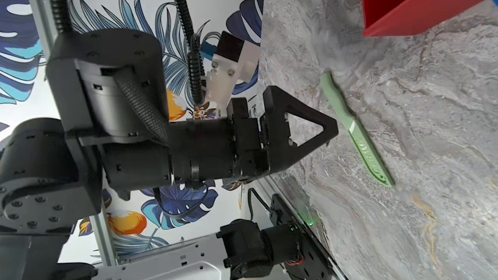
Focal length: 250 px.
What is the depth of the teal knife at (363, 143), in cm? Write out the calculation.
Real span ~ 16.6 cm
Edges: (322, 74), (387, 184)
Span in pixels = sqrt((387 - 322)**2 + (184 - 74)**2) = 128 px
Depth = focal length * real span / span in pixels = 250 * 16.6 / 128 = 32.4 cm
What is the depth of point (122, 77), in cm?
17.6
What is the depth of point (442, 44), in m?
0.221
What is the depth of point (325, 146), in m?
0.387
